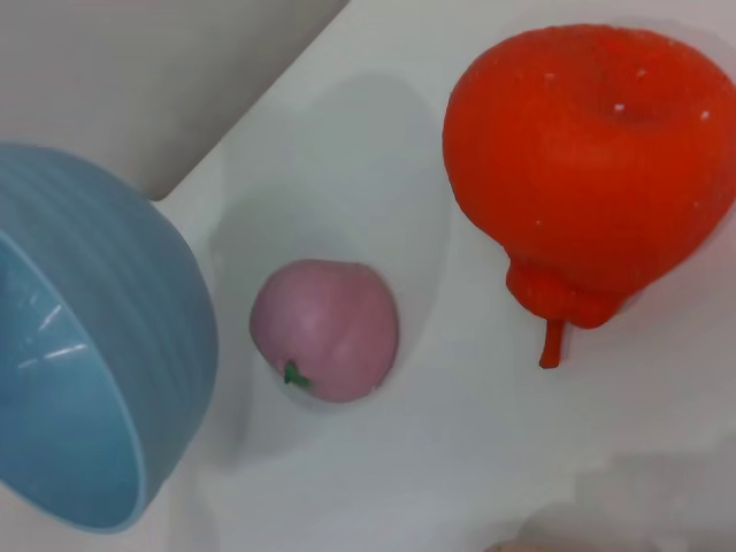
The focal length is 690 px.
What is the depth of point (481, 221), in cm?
20.2
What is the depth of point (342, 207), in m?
0.335
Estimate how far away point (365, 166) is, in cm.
32.5
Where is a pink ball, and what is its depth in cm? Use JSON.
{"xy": [327, 329], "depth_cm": 27.1}
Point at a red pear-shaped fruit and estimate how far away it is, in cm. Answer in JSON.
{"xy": [587, 174], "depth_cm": 16.9}
